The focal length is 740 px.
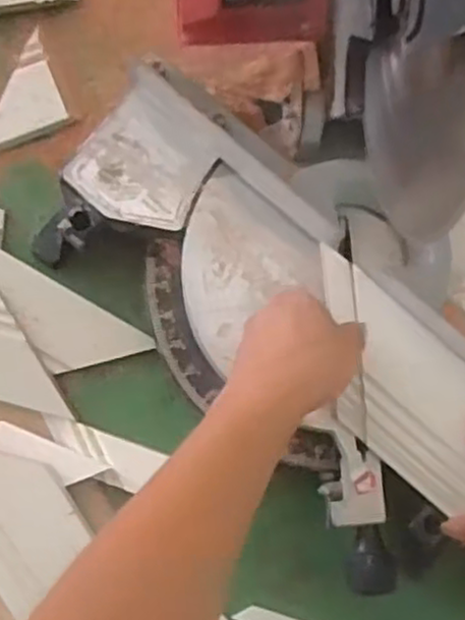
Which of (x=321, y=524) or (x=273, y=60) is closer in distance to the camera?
(x=321, y=524)

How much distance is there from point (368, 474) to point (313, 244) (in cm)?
18.8

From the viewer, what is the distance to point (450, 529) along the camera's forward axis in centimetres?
56.6

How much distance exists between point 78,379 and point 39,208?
16.4 cm

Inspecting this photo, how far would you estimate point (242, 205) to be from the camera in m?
0.617

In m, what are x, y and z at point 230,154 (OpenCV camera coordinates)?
(-0.002, -0.121, 0.620)

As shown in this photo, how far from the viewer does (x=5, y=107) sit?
693 mm

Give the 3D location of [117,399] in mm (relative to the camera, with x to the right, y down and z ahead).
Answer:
(-102, 79, 652)

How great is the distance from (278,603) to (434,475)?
0.178m

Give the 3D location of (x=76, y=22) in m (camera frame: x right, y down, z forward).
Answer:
(-0.144, -0.260, 0.725)

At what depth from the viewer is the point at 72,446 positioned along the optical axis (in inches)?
25.05

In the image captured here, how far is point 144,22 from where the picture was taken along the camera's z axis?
2.404 feet

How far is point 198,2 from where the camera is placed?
1.809 ft

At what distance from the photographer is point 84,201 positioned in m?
0.612

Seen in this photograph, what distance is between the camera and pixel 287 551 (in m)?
0.628

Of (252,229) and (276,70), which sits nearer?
(252,229)

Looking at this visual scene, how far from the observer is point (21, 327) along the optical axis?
0.637 meters

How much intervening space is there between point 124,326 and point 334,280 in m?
0.187

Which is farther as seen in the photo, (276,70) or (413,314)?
(276,70)

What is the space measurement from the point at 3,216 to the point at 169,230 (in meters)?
0.168

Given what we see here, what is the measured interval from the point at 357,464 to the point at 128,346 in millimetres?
222
